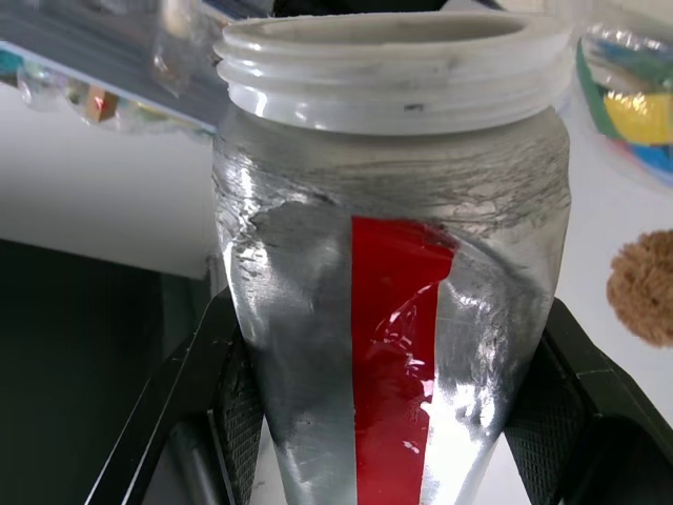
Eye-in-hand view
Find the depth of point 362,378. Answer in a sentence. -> The range from the camera to point 362,378 is 6.3 cm.
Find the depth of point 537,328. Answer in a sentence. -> The range from the camera to point 537,328 is 6.4 cm.
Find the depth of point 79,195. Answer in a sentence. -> The range from the camera to point 79,195 is 87.8 cm.
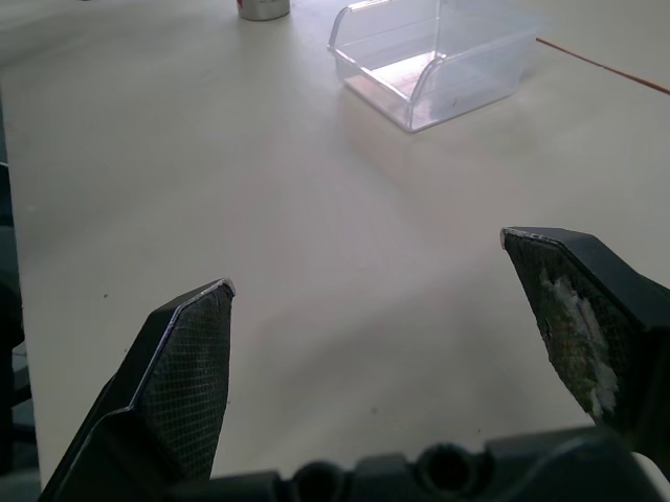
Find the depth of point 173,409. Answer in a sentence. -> The range from the camera to point 173,409 is 6.7 cm.
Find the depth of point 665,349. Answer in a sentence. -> The range from the camera to point 665,349 is 5.6 cm.
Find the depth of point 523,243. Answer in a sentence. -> The range from the camera to point 523,243 is 9.2 cm.
